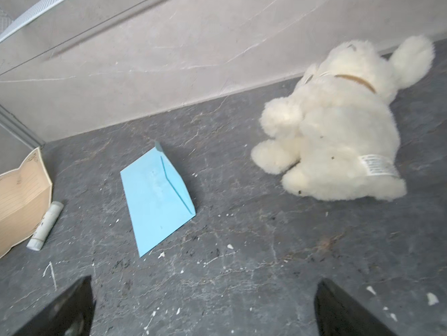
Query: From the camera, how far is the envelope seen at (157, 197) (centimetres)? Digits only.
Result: 41.9
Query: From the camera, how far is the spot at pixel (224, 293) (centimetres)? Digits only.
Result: 29.2
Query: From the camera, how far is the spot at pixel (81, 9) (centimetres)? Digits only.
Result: 44.3
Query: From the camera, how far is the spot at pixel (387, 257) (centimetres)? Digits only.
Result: 26.3
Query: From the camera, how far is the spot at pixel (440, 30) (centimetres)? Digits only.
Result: 43.6
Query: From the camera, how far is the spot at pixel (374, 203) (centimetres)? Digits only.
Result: 29.7
